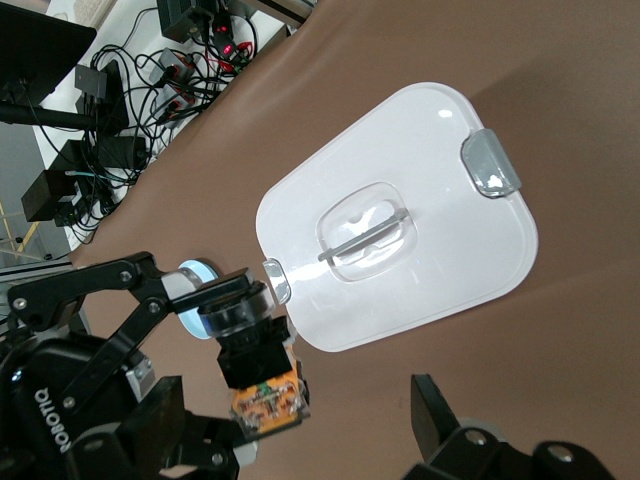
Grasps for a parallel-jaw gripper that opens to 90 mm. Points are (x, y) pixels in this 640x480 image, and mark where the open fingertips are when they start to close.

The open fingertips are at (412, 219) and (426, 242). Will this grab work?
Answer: No

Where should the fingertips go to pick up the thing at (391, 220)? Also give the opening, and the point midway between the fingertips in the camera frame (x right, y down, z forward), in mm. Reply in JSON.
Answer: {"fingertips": [[367, 223], [379, 245]], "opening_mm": 27, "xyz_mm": [57, -8, 436]}

